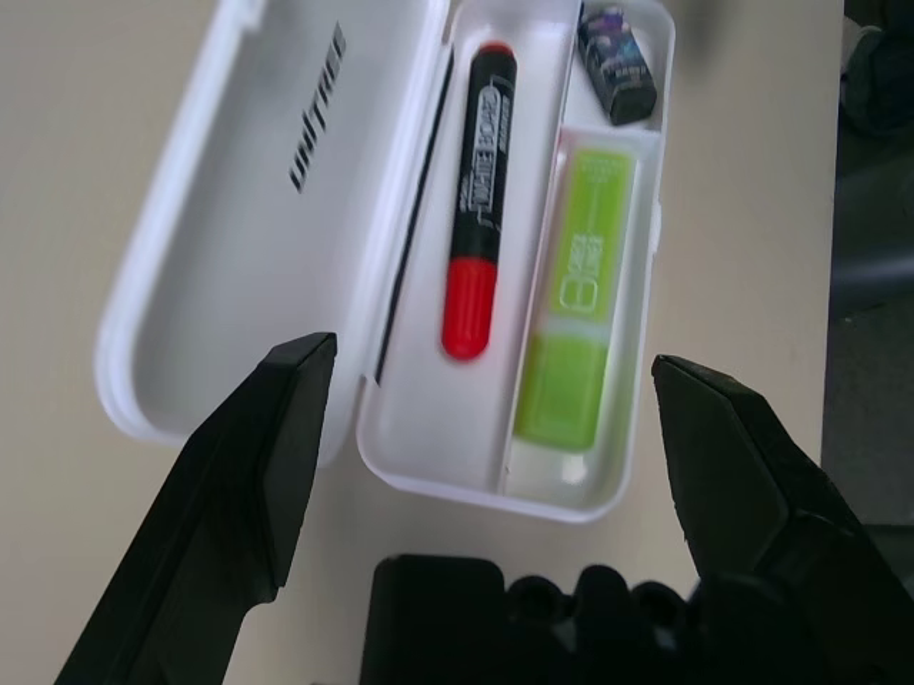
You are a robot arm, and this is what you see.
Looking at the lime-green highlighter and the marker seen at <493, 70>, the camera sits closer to the lime-green highlighter.
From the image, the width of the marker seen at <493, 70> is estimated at 16 millimeters.
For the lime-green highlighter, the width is 24 millimeters.
